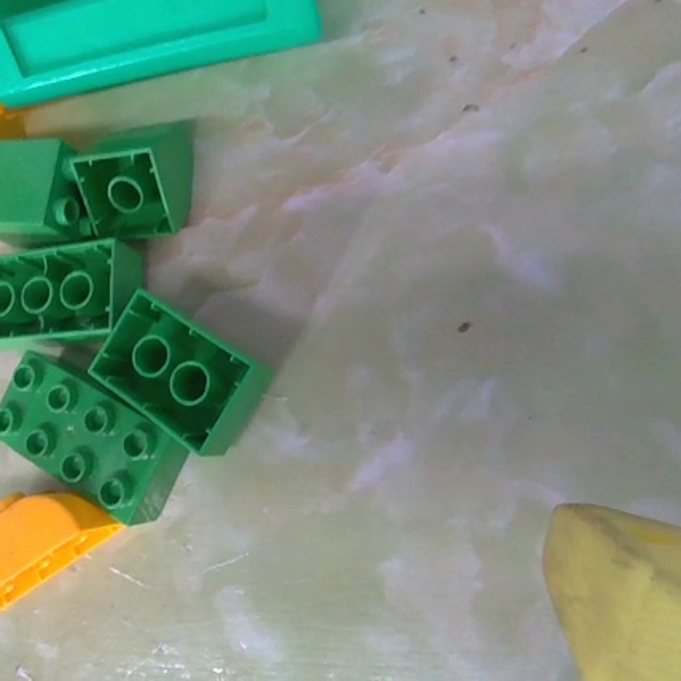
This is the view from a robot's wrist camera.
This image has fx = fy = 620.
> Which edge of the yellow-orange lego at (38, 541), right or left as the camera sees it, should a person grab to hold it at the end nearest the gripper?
right
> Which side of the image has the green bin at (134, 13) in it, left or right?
left
